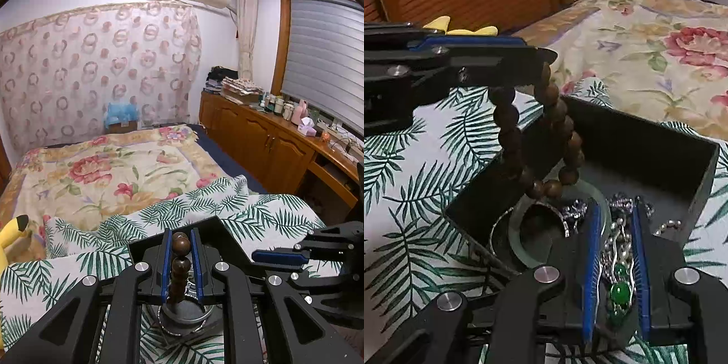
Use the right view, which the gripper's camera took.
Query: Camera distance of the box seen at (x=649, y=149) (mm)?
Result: Roughly 208 mm from the viewpoint.
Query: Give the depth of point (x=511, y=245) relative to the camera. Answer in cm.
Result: Approximately 21.9 cm.
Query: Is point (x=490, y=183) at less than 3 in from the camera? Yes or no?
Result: no
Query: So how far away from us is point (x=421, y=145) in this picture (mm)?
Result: I'd estimate 346 mm.
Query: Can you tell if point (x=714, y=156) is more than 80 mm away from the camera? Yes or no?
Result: yes
